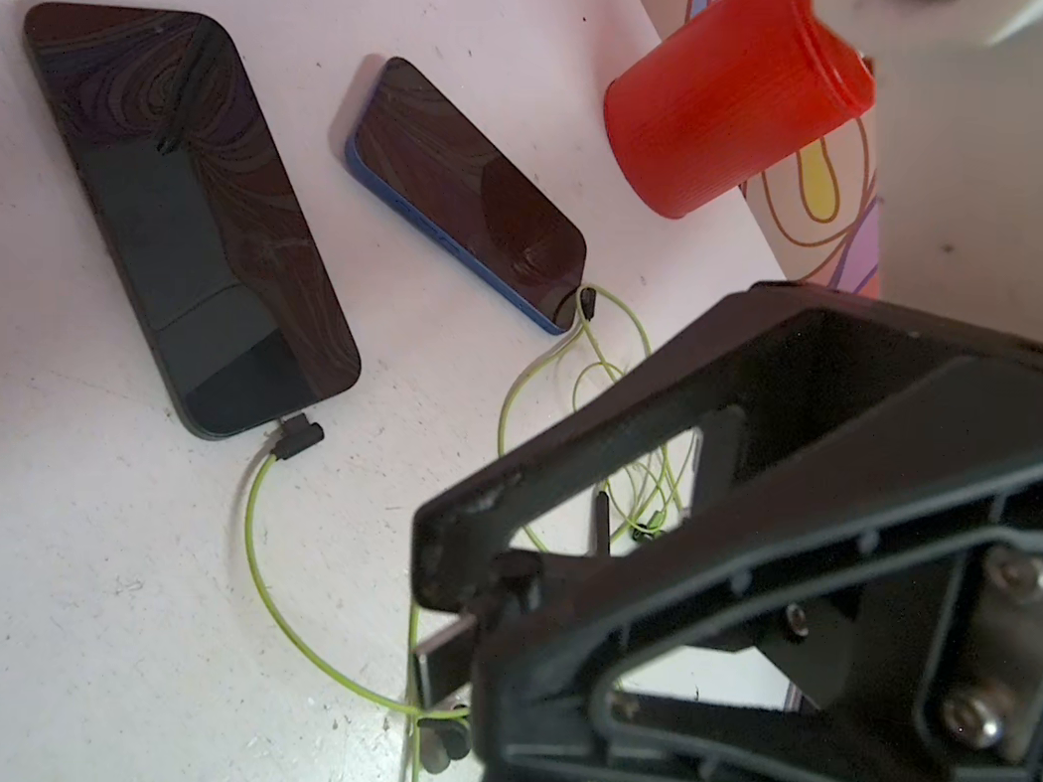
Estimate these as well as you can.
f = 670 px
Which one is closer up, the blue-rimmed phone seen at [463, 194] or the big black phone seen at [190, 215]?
The big black phone, it seems.
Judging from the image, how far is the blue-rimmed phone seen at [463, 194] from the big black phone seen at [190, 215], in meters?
Around 0.134 meters, point to point.
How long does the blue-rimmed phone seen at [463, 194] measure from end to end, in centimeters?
Somewhere around 14.4 centimeters.
